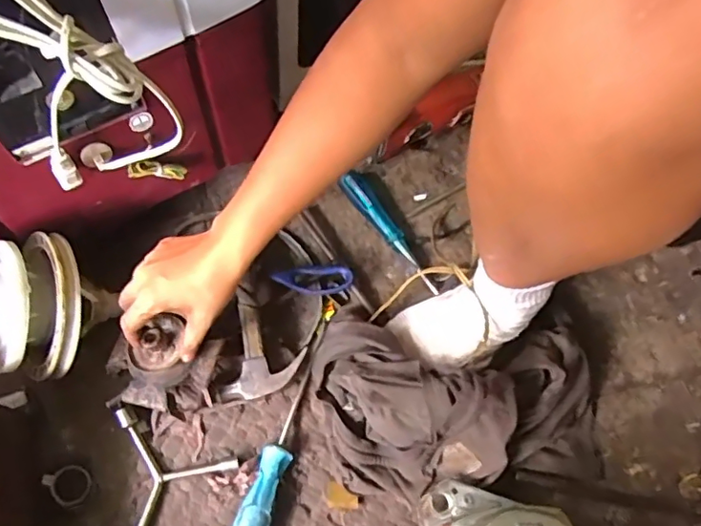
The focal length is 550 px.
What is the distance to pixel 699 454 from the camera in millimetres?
587

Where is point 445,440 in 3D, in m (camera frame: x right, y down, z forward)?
(0.087, 0.166, 0.515)

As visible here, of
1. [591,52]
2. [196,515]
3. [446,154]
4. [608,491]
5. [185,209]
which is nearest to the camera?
[591,52]

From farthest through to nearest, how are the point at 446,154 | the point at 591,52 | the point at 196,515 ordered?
the point at 446,154
the point at 196,515
the point at 591,52

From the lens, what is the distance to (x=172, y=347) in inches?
20.30

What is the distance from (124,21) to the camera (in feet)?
1.326

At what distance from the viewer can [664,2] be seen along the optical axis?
179 mm

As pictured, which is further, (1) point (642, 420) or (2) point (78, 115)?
(1) point (642, 420)

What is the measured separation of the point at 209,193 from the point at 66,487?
359 mm

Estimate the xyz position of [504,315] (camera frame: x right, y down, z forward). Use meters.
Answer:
(0.142, 0.050, 0.528)

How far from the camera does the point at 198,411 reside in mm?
532

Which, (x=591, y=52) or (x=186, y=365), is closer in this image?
(x=591, y=52)

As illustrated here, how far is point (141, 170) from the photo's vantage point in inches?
20.77

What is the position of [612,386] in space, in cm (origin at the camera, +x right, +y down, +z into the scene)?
(27.7, 13.3, 61.4)

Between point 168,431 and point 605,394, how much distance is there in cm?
46.0

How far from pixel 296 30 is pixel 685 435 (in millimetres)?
589

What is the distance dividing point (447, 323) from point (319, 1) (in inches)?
14.35

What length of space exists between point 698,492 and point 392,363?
1.103ft

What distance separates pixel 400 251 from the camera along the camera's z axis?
0.648m

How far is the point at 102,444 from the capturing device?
53.1 cm

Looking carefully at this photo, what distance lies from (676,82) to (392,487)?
437 millimetres

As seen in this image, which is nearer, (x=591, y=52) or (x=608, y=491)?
(x=591, y=52)

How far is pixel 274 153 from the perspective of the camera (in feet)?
1.418
